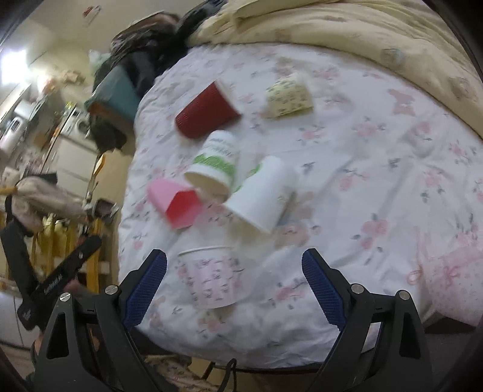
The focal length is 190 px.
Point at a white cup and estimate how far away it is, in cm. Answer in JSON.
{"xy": [259, 202], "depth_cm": 19.7}
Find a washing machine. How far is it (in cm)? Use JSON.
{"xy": [83, 136], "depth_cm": 191.4}
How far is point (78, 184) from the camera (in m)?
1.829
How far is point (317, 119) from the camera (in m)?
0.254
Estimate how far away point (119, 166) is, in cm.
166.9
